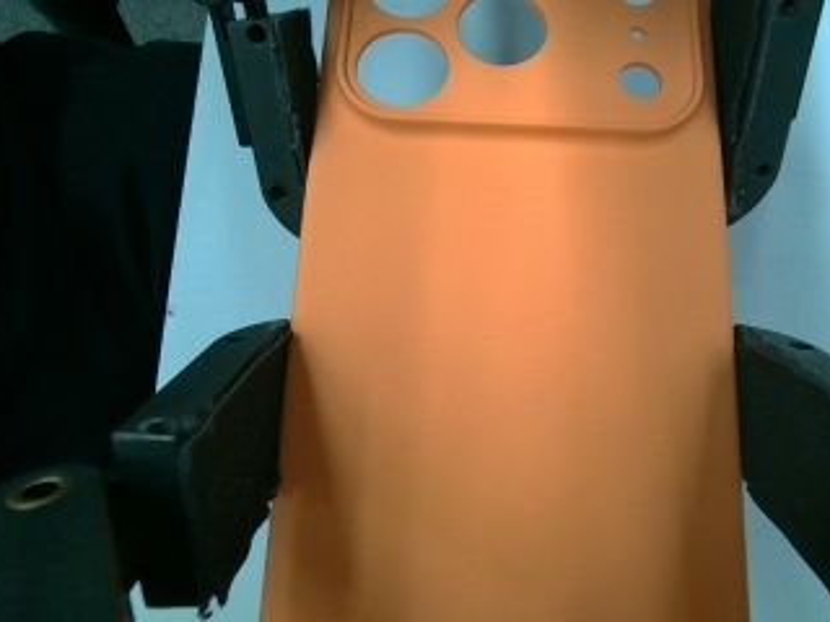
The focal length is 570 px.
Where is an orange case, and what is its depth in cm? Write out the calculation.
Location: (509, 488)
Opposite edges: (294, 311), (727, 311)
Span in the image = 727 - 294 = 433 px
Real span ≈ 6.5 cm
Depth = focal length · real span / span in the image = 570 · 6.5 / 433 = 8.6 cm
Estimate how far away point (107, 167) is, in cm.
27.8
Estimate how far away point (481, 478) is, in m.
0.079
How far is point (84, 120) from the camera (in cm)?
28.1
